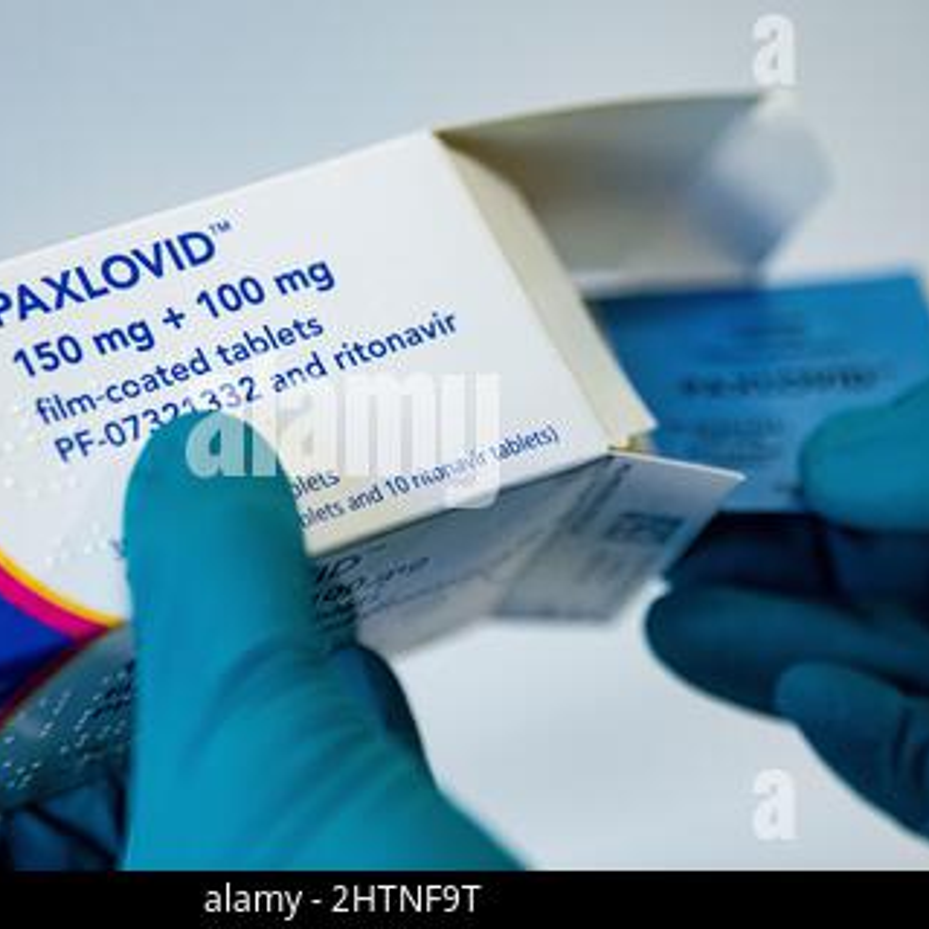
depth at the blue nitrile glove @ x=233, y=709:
238 millimetres
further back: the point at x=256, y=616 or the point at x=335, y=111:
the point at x=335, y=111
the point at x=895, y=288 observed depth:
372 millimetres
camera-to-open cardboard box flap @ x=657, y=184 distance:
341 millimetres
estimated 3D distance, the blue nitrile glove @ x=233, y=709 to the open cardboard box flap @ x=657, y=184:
150 millimetres
